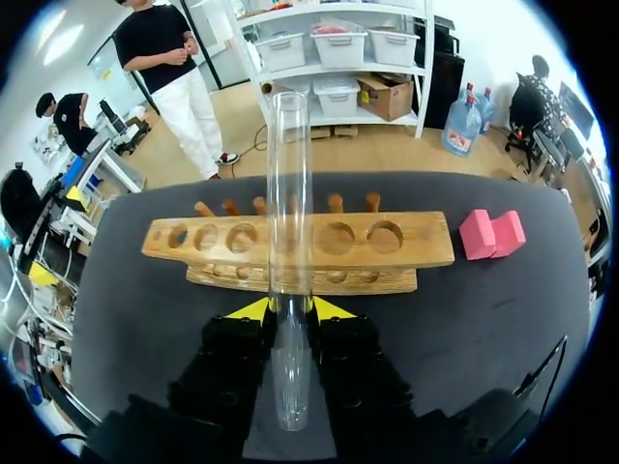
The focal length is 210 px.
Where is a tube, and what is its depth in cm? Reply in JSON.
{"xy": [288, 161], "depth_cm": 9.8}
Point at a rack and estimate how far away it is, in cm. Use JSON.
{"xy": [312, 68], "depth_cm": 96.0}
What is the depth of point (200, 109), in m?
1.111
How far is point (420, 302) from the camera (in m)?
0.160
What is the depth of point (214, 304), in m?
0.197
